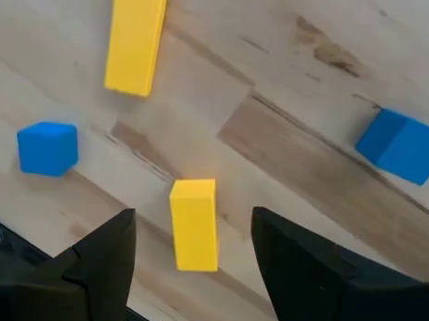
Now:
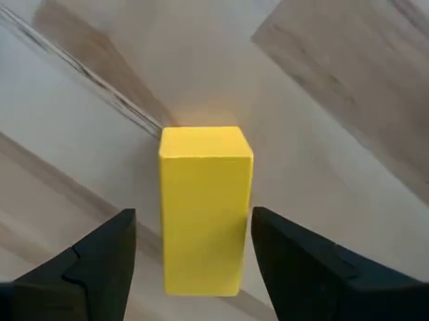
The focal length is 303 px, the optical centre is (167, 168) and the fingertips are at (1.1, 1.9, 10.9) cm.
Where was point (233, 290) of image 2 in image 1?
[214, 267]
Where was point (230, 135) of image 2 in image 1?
[207, 184]
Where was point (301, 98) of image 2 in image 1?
[247, 164]
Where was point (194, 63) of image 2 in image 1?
[189, 148]
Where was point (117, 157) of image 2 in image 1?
[152, 195]
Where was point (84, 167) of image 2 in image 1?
[134, 200]
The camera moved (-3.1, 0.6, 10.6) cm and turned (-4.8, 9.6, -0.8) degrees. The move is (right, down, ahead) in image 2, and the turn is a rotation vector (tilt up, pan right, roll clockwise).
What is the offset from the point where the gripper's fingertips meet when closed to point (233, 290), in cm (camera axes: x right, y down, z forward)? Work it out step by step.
Match in image 1: (214, 267)
Lens distortion: small
Corrected for the turn = (214, 267) rotated by (4.8, -9.6, 0.8) degrees = (161, 239)
Disparity in x = 161 − 233 = -72 px
Pixels from centre = 161 − 167 = -6 px
Depth = (focal length × move right − pixels from centre × move ahead) ÷ disparity = (303 × (-3.1) − (-6) × 10.6) ÷ (-72) = (-939.3 − (-63.6)) ÷ (-72) = -875.7 ÷ (-72) = 12.2 cm
Right of the camera = (x − centre x) × depth ÷ focal length = (233 − 167) × 12.2 ÷ 303 = 2.7 cm
Down from the camera = (y − centre y) × depth ÷ focal length = (290 − 168) × 12.2 ÷ 303 = 4.9 cm
Offset = (right, down, depth) − fingertips = (2.7, 4.9, 12.2) − (1.1, 1.9, 10.9) = (1.6, 3.0, 1.3) cm
Between the fingers? no
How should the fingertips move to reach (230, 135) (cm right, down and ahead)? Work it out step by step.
Match in image 1: (207, 184)
Lens distortion: small
Corrected for the turn = (207, 184) rotated by (4.8, -9.6, 0.8) degrees = (156, 159)
Disparity in x = 156 − 230 = -74 px
Pixels from centre = 156 − 167 = -11 px
Depth = (focal length × move right − pixels from centre × move ahead) ÷ disparity = (303 × (-3.1) − (-11) × 10.6) ÷ (-74) = (-939.3 − (-116.6)) ÷ (-74) = -822.7 ÷ (-74) = 11.1 cm
Right of the camera = (x − centre x) × depth ÷ focal length = (230 − 167) × 11.1 ÷ 303 = 2.3 cm
Down from the camera = (y − centre y) × depth ÷ focal length = (135 − 168) × 11.1 ÷ 303 = -1.2 cm
Offset = (right, down, depth) − fingertips = (2.3, -1.2, 11.1) − (1.1, 1.9, 10.9) = (1.2, -3.1, 0.2) cm
Between the fingers? no
